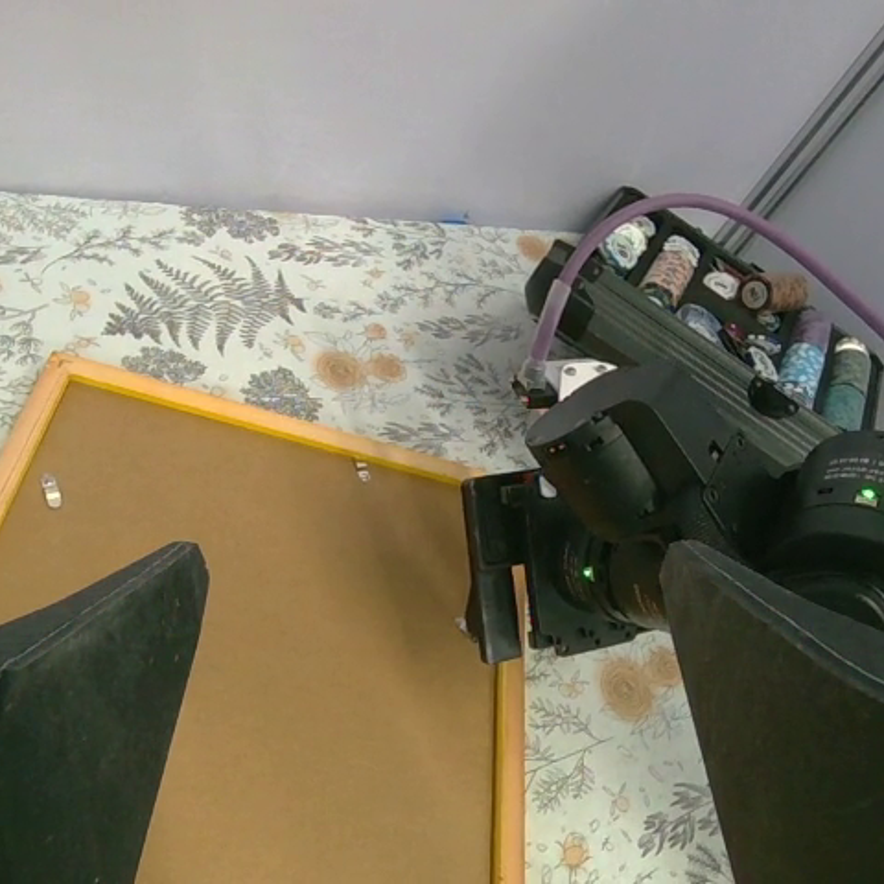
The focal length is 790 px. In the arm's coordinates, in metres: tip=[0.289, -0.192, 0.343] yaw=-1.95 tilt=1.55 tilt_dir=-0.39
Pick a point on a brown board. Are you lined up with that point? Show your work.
Brown board: at (345, 754)
Spot straight below the gripper: (201, 871)
Offset right in the picture ≈ 0.067 m
Offset up in the picture ≈ 0.063 m
Picture right, in the arm's axes = (cos(yaw), sin(yaw)) = (cos(-1.95), sin(-1.95)) = (-0.370, -0.929)
Picture up, in the arm's axes = (-sin(yaw), cos(yaw)) = (0.929, -0.370)
Move = offset right × picture right + offset up × picture up = 0.067 × (-0.370, -0.929) + 0.063 × (0.929, -0.370) = (0.034, -0.086) m
New position = tip + move = (0.289, -0.192) + (0.034, -0.086) = (0.323, -0.278) m
Distance to move = √(0.034² + (-0.086)²) = 0.092 m
Lined up (within 0.02 m)? 0.092 ≥ 0.02, so no
